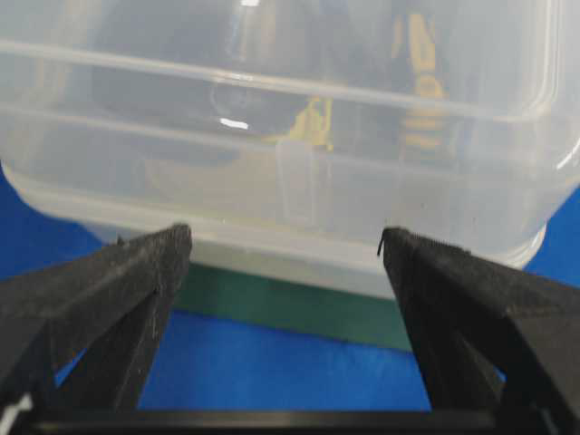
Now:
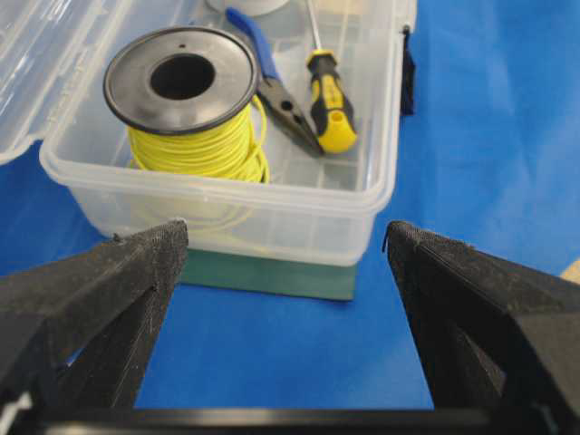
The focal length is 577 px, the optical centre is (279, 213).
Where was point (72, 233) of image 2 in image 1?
[75, 239]
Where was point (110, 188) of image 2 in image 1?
[112, 225]
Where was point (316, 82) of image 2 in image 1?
[399, 26]
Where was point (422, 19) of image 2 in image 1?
out of view
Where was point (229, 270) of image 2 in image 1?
[277, 303]
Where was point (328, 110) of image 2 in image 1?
[417, 74]
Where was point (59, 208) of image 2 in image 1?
hidden
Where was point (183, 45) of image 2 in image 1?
out of view
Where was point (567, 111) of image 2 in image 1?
out of view
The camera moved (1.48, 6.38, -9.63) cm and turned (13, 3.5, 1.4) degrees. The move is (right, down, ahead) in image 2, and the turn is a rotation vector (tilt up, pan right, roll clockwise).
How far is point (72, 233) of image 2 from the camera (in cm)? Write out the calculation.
Same point in image 1: (75, 239)
Lens distortion: small
Corrected for the turn = (75, 239) rotated by (-13, -3.5, -1.4) degrees = (28, 382)
Disparity in y = 382 − 233 = 149 px
Pixels from centre = 382 − 213 = 169 px
Depth = (focal length × move down − pixels from centre × move ahead) ÷ disparity = (577 × 6.38 − 169 × (-9.63)) ÷ 149 = (3681.26 − (-1627.47)) ÷ 149 = 5308.73 ÷ 149 = 35.6 cm
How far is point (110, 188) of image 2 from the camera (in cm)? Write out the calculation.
Same point in image 1: (112, 225)
Lens distortion: small
Corrected for the turn = (112, 225) rotated by (-13, -3.5, -1.4) degrees = (69, 365)
Disparity in y = 365 − 188 = 177 px
Pixels from centre = 365 − 213 = 152 px
Depth = (focal length × move down − pixels from centre × move ahead) ÷ disparity = (577 × 6.38 − 152 × (-9.63)) ÷ 177 = (3681.26 − (-1463.76)) ÷ 177 = 5145.02 ÷ 177 = 29.1 cm
